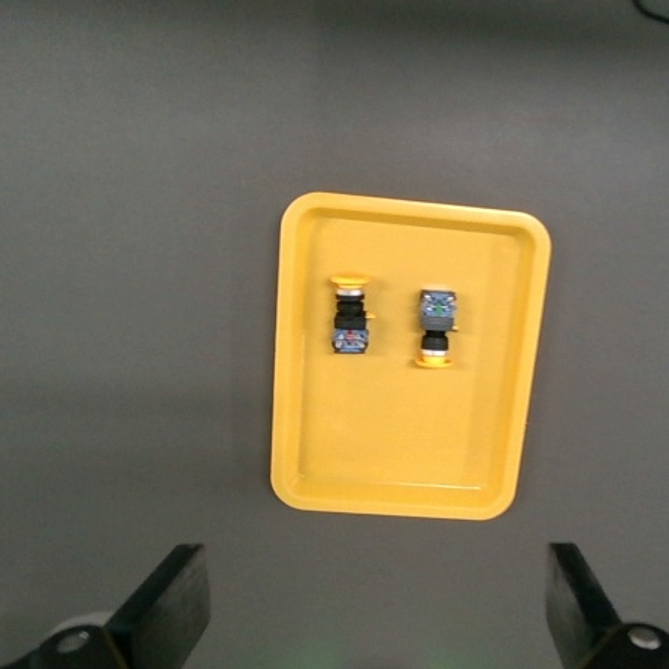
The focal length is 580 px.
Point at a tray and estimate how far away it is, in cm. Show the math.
Position in the image: (393, 433)
Opposite edges: (393, 516), (419, 202)
Apparent size = sqrt((419 - 393)^2 + (516 - 202)^2) = 315 px
True size ≈ 34.0 cm
Distance from the camera = focal length * true size / apparent size = 580 * 34.0 / 315 = 62.6 cm
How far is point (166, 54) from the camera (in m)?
0.547
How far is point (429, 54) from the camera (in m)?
0.557
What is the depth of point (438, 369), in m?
0.628
